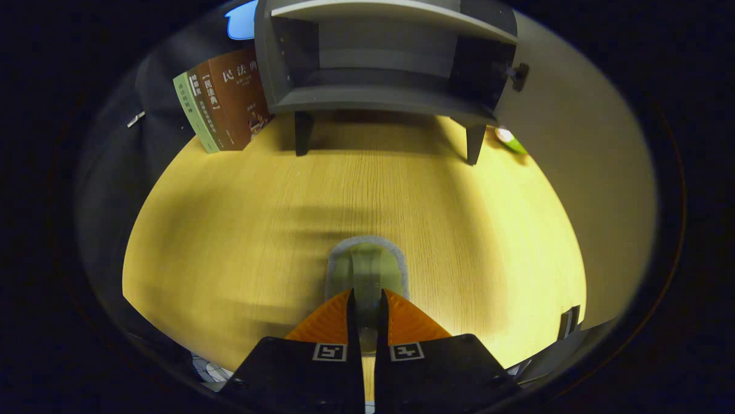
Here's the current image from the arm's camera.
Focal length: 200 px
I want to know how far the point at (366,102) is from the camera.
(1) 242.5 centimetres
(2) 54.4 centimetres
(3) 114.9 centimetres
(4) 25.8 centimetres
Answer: 4
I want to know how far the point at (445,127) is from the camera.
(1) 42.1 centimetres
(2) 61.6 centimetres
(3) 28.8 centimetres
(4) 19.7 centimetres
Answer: 1
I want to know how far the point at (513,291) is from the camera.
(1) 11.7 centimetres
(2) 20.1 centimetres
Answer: 2
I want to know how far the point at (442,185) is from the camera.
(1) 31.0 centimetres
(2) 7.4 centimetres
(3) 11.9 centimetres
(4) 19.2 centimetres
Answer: 1
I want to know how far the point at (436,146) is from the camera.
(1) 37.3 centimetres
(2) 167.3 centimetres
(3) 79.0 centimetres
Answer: 1
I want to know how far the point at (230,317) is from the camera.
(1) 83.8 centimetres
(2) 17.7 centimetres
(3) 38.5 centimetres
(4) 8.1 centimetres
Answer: 2
